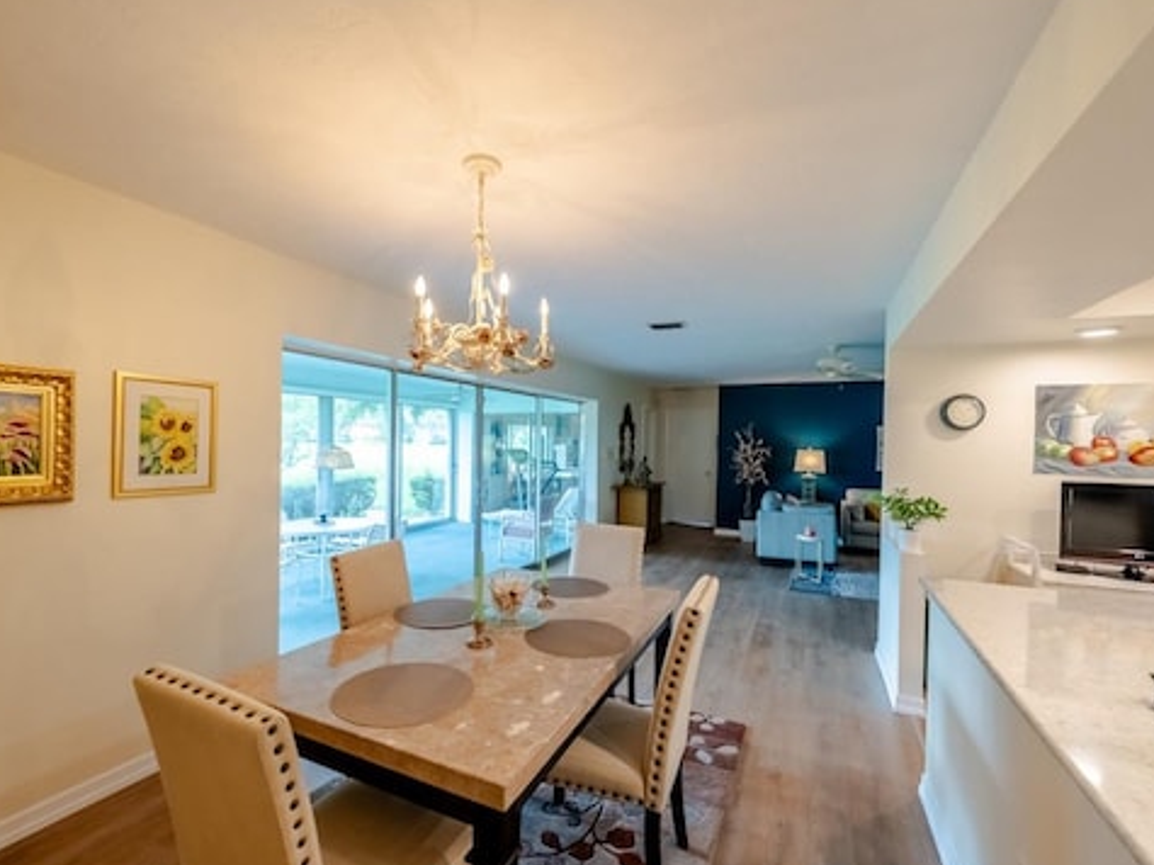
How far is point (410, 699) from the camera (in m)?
1.48
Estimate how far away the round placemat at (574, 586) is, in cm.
253.9
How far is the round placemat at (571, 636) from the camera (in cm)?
191.0
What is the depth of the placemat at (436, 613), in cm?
219.3
